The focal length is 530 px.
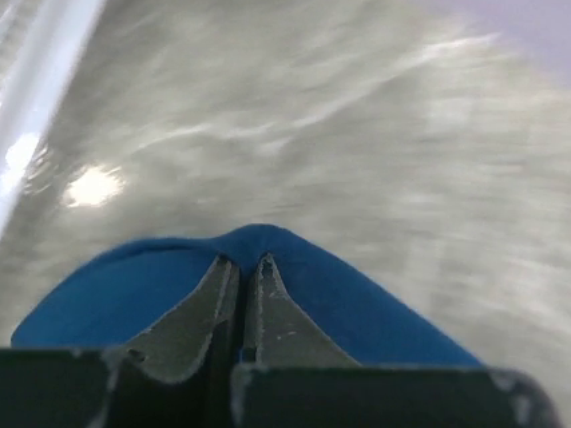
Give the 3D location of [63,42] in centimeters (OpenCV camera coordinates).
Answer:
(-9.4, -7.3, 21.6)

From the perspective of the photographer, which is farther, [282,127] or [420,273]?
[420,273]

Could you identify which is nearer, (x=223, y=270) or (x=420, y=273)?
(x=223, y=270)

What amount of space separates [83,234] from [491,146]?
0.985 feet

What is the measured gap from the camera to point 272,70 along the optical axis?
1.147ft

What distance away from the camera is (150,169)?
32.7cm

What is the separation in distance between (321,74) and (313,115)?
3.0cm

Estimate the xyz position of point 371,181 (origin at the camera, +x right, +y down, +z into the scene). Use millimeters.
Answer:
(60, -23, 373)

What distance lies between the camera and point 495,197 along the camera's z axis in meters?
0.404

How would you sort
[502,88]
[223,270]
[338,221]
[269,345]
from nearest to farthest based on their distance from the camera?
[269,345] → [223,270] → [338,221] → [502,88]

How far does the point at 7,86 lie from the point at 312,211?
20.5cm

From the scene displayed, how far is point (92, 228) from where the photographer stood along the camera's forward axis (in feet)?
1.043

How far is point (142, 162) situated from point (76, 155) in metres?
0.039

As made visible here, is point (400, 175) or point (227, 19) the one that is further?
point (400, 175)

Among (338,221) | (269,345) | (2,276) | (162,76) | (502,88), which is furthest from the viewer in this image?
(502,88)

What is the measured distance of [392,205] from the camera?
0.378 metres

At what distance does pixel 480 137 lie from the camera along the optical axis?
0.399 m

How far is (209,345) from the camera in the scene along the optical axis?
0.081 metres

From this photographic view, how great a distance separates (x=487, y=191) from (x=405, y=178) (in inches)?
2.78

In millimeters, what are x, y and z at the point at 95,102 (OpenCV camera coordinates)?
(-117, -69, 317)

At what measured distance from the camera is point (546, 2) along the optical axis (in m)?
0.360

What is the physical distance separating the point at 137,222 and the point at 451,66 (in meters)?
0.254

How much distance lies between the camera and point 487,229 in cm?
40.2
